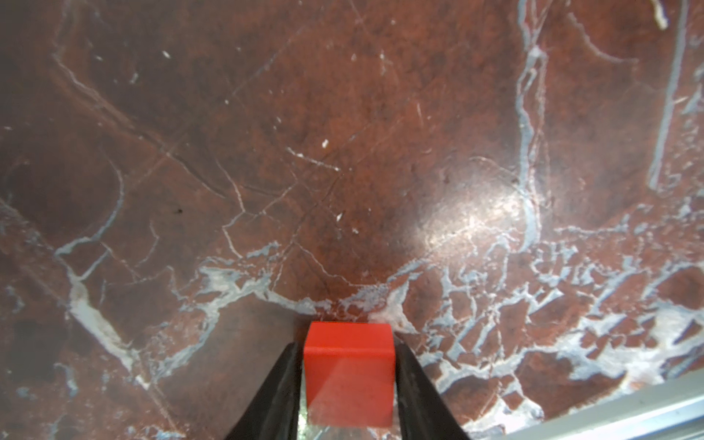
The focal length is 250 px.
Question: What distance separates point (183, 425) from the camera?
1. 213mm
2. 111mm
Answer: 2

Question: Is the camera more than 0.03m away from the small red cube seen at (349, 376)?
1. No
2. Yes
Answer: 2

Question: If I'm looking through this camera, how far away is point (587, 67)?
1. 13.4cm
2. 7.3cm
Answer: 2

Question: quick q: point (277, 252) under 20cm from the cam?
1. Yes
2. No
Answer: 1

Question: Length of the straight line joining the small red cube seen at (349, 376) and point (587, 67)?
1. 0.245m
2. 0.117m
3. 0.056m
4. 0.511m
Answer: 2

